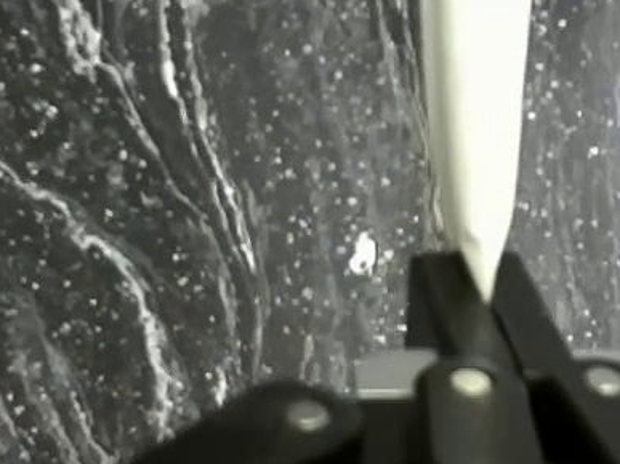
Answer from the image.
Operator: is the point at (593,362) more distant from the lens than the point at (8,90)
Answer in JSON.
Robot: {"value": false}
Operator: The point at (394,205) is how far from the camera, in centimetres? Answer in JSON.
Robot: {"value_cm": 25.4}
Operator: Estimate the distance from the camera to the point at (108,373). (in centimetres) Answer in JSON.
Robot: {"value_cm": 27.7}
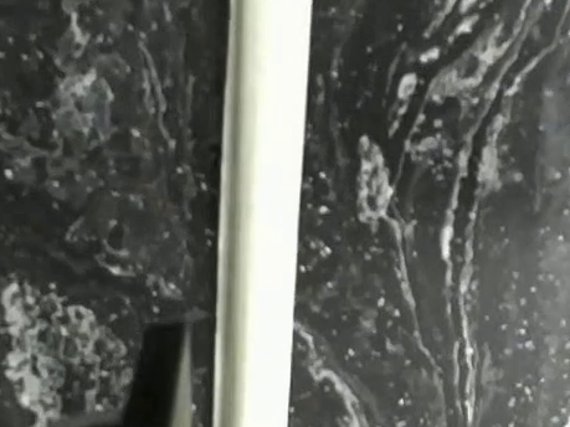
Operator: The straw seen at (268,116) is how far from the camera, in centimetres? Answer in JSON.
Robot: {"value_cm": 19.5}
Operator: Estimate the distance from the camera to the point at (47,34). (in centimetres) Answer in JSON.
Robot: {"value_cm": 19.9}
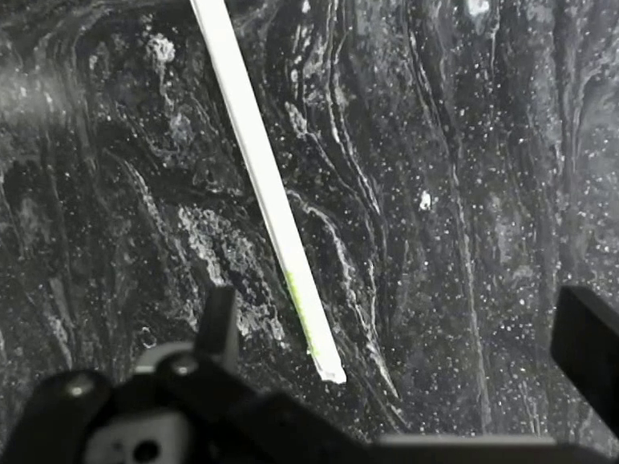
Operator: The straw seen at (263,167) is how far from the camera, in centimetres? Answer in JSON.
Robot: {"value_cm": 31.4}
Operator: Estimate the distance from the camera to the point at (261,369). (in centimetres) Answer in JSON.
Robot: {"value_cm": 36.5}
